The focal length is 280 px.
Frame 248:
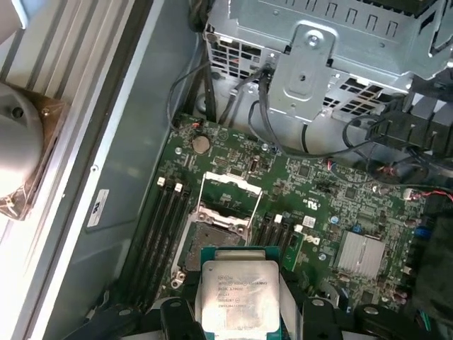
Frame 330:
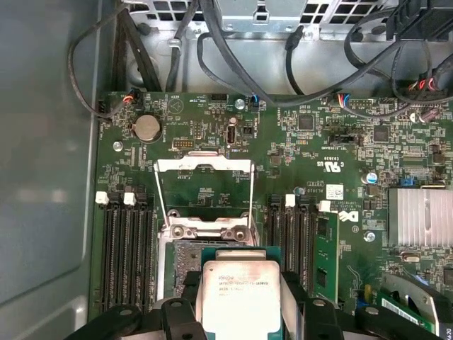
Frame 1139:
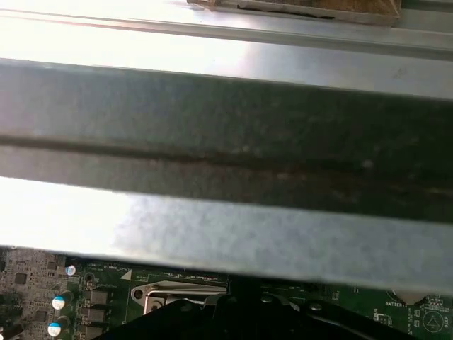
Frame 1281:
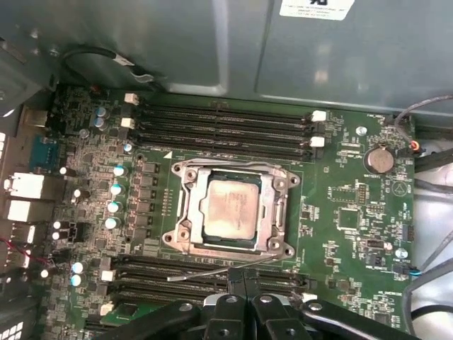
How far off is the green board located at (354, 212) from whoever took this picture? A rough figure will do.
~22 cm

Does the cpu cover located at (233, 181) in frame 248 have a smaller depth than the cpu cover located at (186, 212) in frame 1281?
no

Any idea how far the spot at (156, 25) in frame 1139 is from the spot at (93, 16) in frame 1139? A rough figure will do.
~5 cm

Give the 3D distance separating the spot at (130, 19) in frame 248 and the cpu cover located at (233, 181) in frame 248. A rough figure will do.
~19 cm

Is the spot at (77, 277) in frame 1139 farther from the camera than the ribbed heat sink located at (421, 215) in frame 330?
no

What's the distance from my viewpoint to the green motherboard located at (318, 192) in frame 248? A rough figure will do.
~32 cm

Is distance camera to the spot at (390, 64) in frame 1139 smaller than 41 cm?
yes

